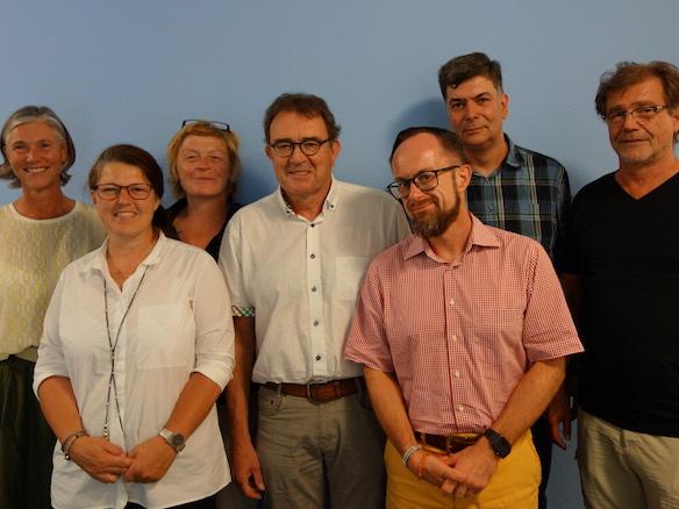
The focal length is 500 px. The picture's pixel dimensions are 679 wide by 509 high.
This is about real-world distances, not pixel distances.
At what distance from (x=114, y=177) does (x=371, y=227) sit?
874 mm

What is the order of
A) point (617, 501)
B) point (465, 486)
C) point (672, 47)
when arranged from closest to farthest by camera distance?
point (465, 486) → point (617, 501) → point (672, 47)

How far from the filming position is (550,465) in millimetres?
2040

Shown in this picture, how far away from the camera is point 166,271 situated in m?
1.63

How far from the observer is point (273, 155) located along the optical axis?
5.79 ft

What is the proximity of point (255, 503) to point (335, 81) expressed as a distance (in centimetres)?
183

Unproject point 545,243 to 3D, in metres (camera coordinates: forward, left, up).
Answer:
(1.86, -0.77, 0.04)

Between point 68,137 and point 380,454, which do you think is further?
point 68,137

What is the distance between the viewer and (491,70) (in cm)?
191

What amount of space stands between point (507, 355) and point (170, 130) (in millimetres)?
1869

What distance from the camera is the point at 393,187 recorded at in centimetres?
177

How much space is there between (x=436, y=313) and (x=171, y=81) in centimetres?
175

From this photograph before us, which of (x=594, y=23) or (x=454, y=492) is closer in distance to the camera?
(x=454, y=492)

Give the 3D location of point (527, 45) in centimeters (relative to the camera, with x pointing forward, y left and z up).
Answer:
(215, -81, 90)

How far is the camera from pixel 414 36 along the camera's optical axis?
2.21m

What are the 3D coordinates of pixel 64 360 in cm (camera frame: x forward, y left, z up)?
(165, 89, -35)

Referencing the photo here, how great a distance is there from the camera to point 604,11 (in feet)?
6.92

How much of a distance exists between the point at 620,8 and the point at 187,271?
207 cm

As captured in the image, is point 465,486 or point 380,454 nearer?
point 465,486

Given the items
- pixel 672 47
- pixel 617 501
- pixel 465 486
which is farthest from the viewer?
pixel 672 47

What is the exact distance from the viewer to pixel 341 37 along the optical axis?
226 centimetres

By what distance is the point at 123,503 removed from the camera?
1.53m

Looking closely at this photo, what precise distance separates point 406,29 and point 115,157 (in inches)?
53.1
